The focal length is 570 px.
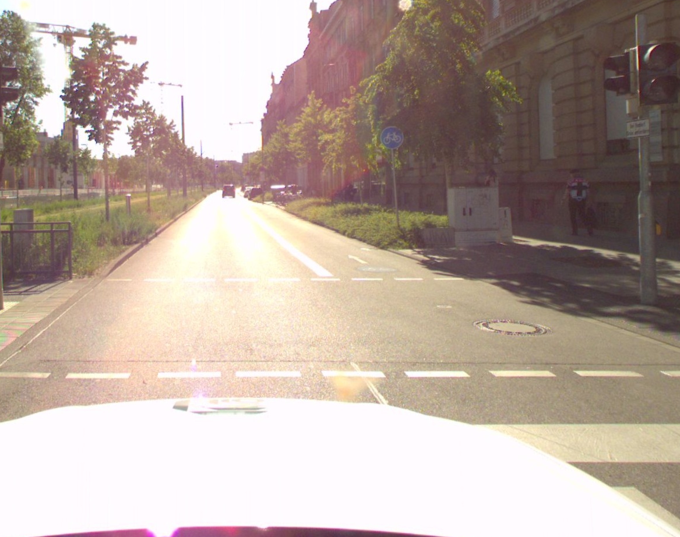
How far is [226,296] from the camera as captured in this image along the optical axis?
310 inches

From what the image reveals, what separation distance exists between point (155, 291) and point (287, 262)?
3.88 metres

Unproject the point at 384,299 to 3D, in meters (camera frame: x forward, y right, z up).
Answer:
(8.11, 0.51, -0.40)

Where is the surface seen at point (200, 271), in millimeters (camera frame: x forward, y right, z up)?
(10176, -2588, -89)

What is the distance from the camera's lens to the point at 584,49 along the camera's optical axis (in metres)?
17.5

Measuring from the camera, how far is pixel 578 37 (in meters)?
17.7

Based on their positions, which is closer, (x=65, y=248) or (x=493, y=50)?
(x=65, y=248)

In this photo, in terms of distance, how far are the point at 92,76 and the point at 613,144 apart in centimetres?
1475

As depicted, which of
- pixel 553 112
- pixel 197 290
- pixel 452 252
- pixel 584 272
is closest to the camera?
pixel 197 290

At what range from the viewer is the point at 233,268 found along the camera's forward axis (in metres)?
10.6

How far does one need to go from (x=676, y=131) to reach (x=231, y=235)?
38.3ft

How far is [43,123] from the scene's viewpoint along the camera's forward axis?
201 feet

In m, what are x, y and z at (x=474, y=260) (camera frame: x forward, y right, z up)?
(12.12, 2.48, 0.20)

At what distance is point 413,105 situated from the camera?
16100 millimetres

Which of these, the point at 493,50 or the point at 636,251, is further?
the point at 493,50

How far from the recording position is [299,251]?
1374cm

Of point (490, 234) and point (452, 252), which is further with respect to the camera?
point (490, 234)

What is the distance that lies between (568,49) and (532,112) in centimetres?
298

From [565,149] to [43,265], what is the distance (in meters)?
15.5

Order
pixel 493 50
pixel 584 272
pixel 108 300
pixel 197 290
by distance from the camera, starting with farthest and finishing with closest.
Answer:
pixel 493 50 → pixel 584 272 → pixel 197 290 → pixel 108 300

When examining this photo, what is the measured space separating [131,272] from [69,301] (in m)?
2.73

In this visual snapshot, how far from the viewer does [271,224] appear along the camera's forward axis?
77.9ft

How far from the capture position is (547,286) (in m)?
9.36
